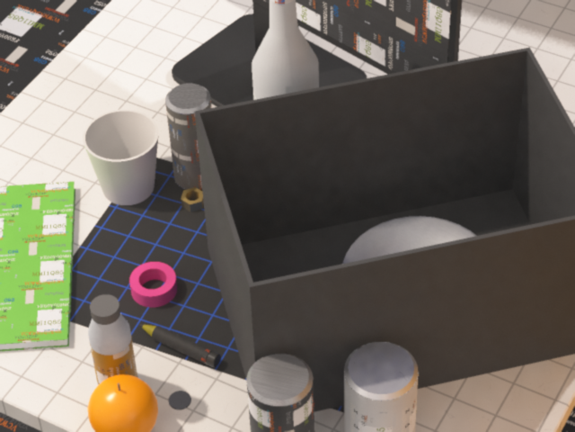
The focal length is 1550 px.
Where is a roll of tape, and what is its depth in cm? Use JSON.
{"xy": [154, 294], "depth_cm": 174.6}
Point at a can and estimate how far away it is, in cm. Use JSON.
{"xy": [380, 389], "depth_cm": 153.1}
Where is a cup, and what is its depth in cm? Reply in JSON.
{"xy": [123, 143], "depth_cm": 188.9}
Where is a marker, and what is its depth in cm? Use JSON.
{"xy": [182, 345], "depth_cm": 170.0}
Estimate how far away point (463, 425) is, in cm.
163.3
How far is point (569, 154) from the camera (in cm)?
164.3
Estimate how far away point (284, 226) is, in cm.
181.4
